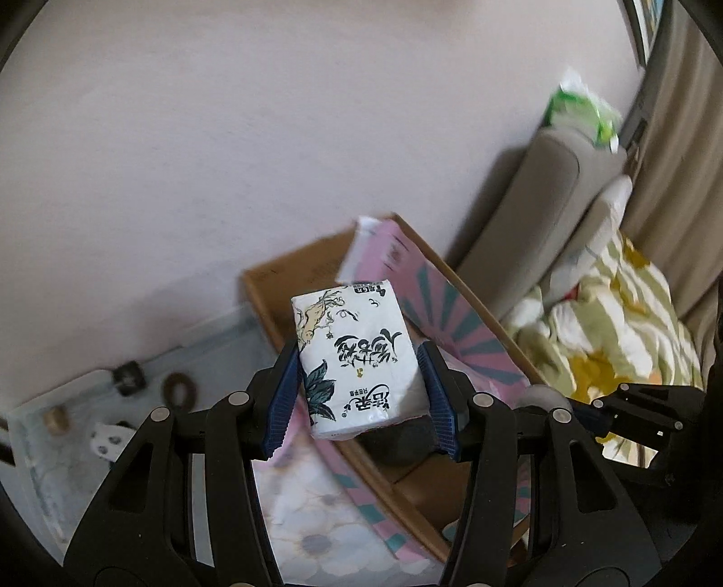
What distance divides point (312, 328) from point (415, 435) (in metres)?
0.256

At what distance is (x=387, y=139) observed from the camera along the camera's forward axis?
226 millimetres

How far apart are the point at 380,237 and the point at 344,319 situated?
21.4 cm

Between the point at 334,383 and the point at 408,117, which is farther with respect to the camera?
the point at 408,117

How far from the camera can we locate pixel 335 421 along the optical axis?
94mm

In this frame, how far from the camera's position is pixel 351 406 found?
3.81 inches

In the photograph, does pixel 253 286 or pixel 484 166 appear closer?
pixel 253 286

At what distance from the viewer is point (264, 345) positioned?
30.9 centimetres

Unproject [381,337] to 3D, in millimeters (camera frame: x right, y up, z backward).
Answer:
(9, -18, -110)

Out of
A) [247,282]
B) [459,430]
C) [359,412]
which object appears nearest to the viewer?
[459,430]

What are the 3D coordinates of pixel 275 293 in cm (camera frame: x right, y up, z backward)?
(-8.9, -0.1, -28.8)

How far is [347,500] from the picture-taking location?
0.232m

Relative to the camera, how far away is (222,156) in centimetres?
15.8

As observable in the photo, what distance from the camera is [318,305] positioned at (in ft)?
0.387

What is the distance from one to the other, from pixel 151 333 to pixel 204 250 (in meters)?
0.126

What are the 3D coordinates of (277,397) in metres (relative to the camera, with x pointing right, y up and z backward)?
(-0.026, -0.034, -0.083)

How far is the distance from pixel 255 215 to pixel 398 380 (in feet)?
0.596

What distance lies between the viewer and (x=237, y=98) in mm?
131

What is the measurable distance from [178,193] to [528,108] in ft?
1.468

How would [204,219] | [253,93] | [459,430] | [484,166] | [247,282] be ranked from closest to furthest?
[459,430], [253,93], [204,219], [247,282], [484,166]

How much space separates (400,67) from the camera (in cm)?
16.7

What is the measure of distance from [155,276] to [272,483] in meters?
0.231

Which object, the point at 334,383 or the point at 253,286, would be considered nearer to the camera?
the point at 334,383
